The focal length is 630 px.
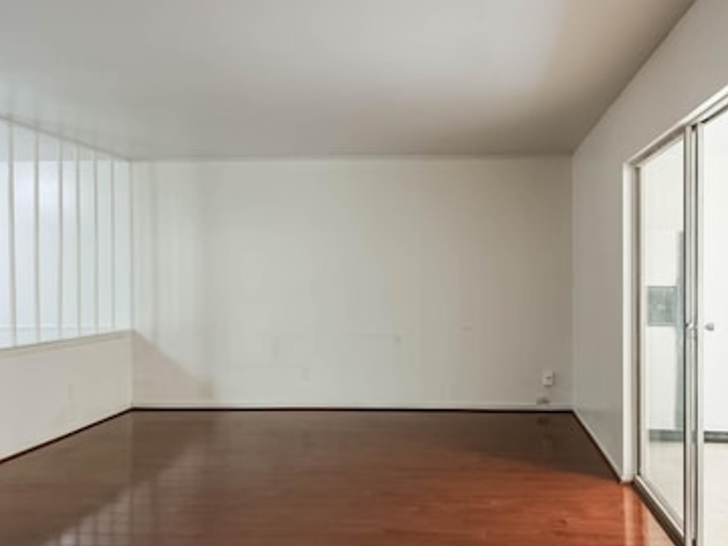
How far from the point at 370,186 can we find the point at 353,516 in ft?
12.4

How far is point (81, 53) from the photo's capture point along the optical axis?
367 centimetres

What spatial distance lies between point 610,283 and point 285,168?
3.73 metres

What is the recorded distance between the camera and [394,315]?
657cm

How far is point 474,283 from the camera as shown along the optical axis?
253 inches

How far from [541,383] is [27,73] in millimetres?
4928

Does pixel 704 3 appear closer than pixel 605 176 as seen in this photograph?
Yes

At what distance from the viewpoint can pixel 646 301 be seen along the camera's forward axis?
3.86 metres

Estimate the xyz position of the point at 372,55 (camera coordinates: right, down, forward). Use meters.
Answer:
(0.06, -1.17, 3.46)

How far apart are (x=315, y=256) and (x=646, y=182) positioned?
3.70 metres

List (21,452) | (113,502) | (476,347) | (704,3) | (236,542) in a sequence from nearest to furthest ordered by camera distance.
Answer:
(704,3)
(236,542)
(113,502)
(21,452)
(476,347)

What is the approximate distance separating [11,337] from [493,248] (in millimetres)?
4308

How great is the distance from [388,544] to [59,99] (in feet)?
12.2

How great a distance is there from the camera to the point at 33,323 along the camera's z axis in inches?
236

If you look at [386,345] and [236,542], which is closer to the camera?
[236,542]

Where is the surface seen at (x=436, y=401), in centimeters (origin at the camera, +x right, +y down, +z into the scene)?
(77, 134, 649)

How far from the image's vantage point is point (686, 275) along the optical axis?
2848mm

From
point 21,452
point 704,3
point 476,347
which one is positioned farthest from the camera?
point 476,347

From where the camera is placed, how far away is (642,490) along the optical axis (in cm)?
369

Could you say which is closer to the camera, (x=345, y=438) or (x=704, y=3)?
(x=704, y=3)

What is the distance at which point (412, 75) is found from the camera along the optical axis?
3803 mm

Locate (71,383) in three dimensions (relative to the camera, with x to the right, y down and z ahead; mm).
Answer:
(-2585, 1008, 6151)

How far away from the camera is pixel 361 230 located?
6646mm
